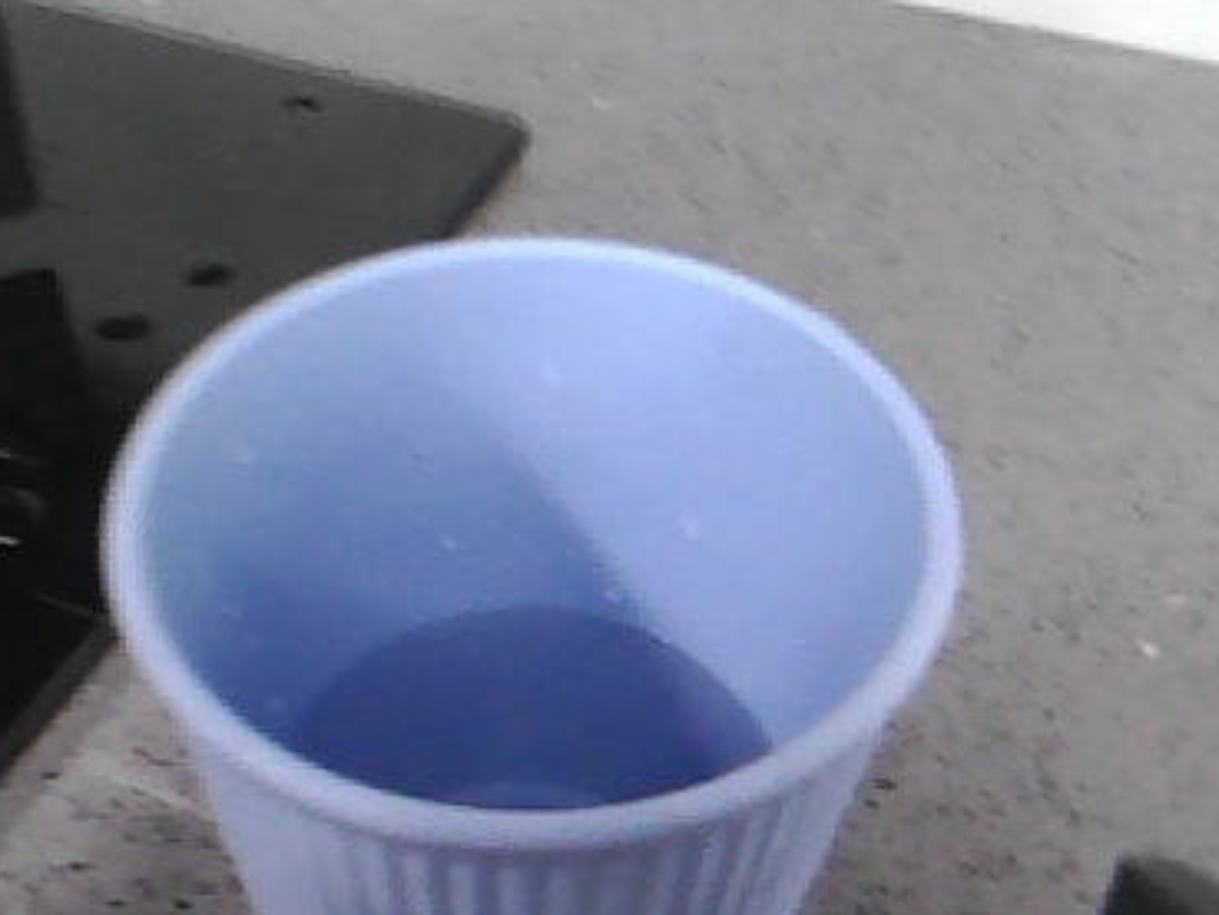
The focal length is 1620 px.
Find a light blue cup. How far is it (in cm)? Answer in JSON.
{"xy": [624, 445], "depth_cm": 20.3}
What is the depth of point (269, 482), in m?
0.185
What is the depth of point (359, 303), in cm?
18.8
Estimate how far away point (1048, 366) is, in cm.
33.0
